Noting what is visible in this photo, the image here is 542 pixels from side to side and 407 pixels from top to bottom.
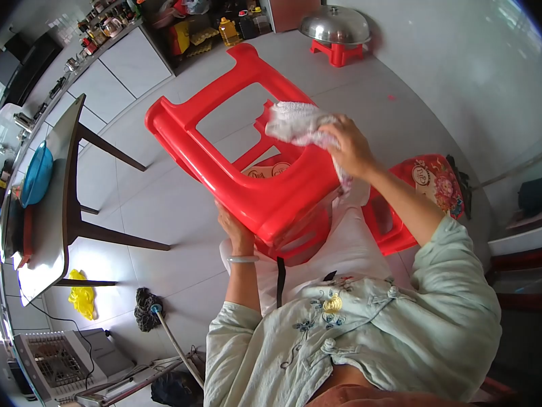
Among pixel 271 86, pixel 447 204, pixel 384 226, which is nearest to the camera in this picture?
pixel 271 86

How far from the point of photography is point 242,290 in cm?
40.3

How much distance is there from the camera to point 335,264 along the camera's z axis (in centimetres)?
59.0

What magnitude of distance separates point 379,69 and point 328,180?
5.639 ft

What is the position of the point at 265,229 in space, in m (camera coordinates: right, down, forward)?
(-0.010, 0.050, 0.401)

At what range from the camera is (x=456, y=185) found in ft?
1.86

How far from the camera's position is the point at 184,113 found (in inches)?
16.47

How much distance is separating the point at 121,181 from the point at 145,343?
130.1cm

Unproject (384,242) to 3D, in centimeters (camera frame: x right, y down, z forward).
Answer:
(51.0, 17.3, 83.9)

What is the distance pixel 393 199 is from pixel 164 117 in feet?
1.75

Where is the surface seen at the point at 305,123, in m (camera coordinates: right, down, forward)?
(0.063, -0.146, 0.362)

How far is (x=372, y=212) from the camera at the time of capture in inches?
33.96

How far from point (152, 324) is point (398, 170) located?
62.23 inches

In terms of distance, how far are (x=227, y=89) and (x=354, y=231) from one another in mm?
580

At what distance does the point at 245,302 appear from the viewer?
0.40m

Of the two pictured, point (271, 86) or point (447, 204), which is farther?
point (447, 204)

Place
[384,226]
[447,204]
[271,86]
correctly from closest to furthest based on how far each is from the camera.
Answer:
1. [271,86]
2. [447,204]
3. [384,226]

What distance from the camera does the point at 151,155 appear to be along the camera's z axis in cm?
143.8

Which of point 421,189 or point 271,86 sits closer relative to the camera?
point 271,86

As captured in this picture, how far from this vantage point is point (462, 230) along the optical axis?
0.25m

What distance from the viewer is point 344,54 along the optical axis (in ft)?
4.38

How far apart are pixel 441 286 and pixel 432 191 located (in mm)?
554
